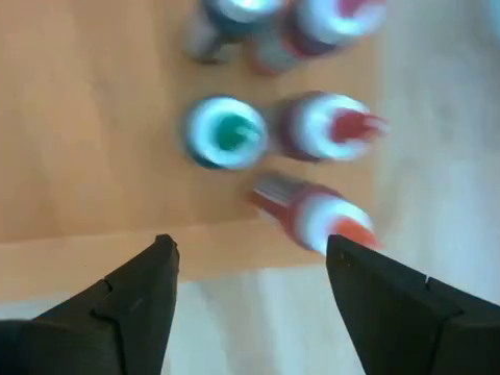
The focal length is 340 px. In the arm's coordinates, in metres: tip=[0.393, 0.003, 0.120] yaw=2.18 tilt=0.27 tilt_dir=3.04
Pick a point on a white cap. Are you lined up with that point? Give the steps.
White cap: pixel (329, 26)
Where the gripper would land: (203, 187)
Offset right in the image ≈ 0.041 m
Offset up in the image ≈ 0.080 m
Image right, in the arm's axes = (cos(yaw), sin(yaw)) = (cos(2.18), sin(2.18)) = (-0.572, 0.820)
Image up, in the arm's axes = (-sin(yaw), cos(yaw)) = (-0.820, -0.572)
Move = offset right × image right + offset up × image up = 0.041 × (-0.572, 0.820) + 0.080 × (-0.820, -0.572) = (-0.089, -0.012) m
Target = tip + move = (0.393, 0.003) + (-0.089, -0.012) = (0.304, -0.009) m
Length of the move = √((-0.089)² + (-0.012)²) = 0.090 m
Lined up (within 0.02 m)? 0.090 ≥ 0.02, so no
